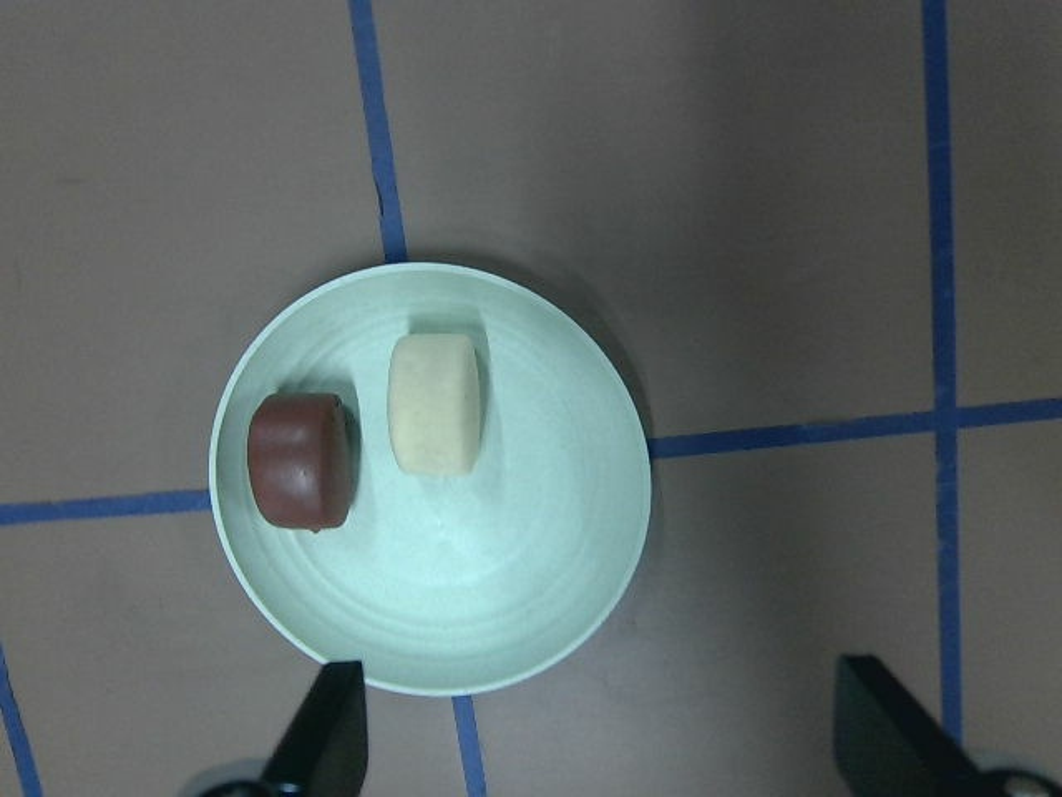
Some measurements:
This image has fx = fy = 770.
The pale green plate is roughly 20 centimeters across.
